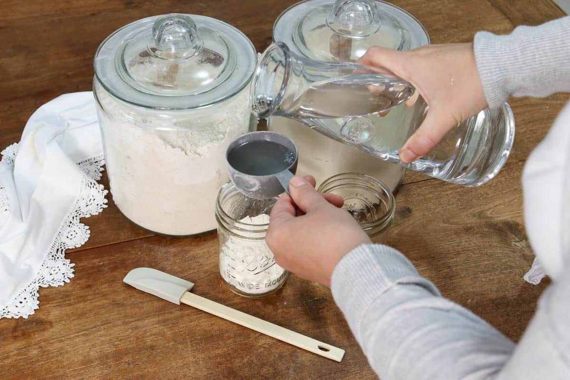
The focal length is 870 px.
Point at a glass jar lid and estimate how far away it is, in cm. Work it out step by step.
Position in the image: (175, 61)
Endpoints: (94, 65), (256, 58)
Size in pixels = sqrt((256 - 94)^2 + (65 - 58)^2) = 162 px
Real size ≈ 18.3 cm
Depth = focal length * real size / size in pixels = 870 * 18.3 / 162 = 98.3 cm
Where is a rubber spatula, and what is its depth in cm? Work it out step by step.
Position in the image: (211, 307)
Endpoints: (129, 273), (341, 358)
Size in pixels = sqrt((341 - 129)^2 + (358 - 273)^2) = 228 px
Real size ≈ 26.1 cm
Depth = focal length * real size / size in pixels = 870 * 26.1 / 228 = 99.6 cm
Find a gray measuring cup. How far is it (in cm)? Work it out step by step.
Position in the image: (262, 181)
Endpoints: (247, 196), (282, 135)
Size in pixels = sqrt((282 - 247)^2 + (196 - 135)^2) = 70 px
Real size ≈ 7.5 cm
Depth = focal length * real size / size in pixels = 870 * 7.5 / 70 = 93.2 cm
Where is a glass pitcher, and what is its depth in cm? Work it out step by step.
Position in the image: (362, 106)
Endpoints: (255, 72), (506, 159)
Size in pixels = sqrt((506 - 255)^2 + (159 - 72)^2) = 266 px
Real size ≈ 28.8 cm
Depth = focal length * real size / size in pixels = 870 * 28.8 / 266 = 94.2 cm
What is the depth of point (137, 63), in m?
0.987
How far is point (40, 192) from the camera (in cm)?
112.2
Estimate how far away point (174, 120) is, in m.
0.985
